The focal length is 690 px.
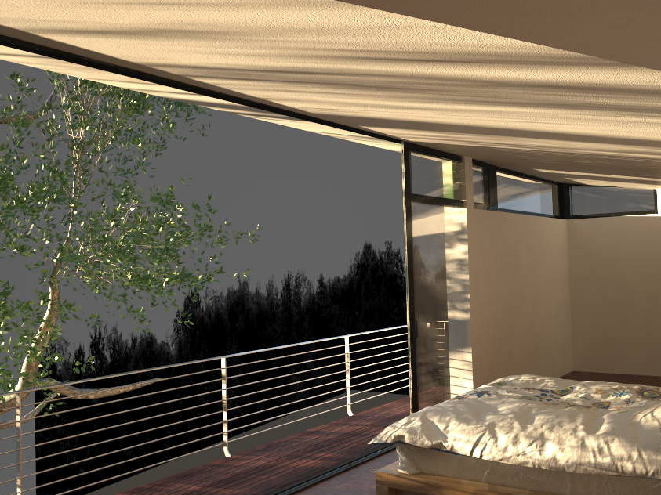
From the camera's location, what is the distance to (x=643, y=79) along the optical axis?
8.42ft

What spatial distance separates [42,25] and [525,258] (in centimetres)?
606

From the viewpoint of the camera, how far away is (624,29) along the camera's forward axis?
209 centimetres

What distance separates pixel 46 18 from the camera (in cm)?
265

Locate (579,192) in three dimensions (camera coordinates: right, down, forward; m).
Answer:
(3.26, -0.72, 8.94)

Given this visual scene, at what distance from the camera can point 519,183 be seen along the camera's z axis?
793 centimetres

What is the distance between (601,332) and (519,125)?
5402 mm

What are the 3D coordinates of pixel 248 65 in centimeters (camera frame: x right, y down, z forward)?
(-37, -82, 315)

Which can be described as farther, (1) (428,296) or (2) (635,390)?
(1) (428,296)

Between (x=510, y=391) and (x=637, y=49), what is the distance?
2760 millimetres

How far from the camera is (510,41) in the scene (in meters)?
2.24

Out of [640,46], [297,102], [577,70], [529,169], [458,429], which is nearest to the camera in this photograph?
[640,46]

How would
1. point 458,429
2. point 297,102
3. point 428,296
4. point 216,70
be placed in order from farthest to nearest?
point 428,296
point 297,102
point 458,429
point 216,70

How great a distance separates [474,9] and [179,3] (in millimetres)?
928

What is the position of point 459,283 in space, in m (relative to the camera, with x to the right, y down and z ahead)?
(1.21, 0.34, 6.46)

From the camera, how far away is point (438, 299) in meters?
6.13

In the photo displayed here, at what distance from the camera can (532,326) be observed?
25.7 ft

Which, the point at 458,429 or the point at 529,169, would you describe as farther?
the point at 529,169

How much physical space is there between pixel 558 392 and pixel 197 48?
123 inches

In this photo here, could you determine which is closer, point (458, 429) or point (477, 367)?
point (458, 429)

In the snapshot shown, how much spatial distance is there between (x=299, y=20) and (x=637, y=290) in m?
7.39

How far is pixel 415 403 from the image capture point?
5.71 m

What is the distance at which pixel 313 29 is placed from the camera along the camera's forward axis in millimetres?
2364
